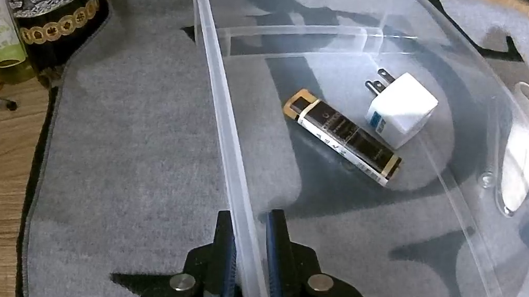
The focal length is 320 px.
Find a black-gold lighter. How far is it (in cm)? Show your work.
Pixel: (344, 137)
Edge pixels: (291, 98), (394, 173)
Apparent span = √((394 − 291)² + (173 − 98)²) = 127 px
Real span ≈ 7.7 cm
Distance from the camera = focal length × real span / apparent span = 320 × 7.7 / 127 = 19.4 cm
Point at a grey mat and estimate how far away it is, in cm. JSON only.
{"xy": [128, 137], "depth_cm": 18.7}
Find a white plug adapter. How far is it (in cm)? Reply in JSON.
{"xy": [401, 111], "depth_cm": 17.5}
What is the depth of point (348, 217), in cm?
16.5
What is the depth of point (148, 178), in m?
0.17
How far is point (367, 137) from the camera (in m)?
0.18
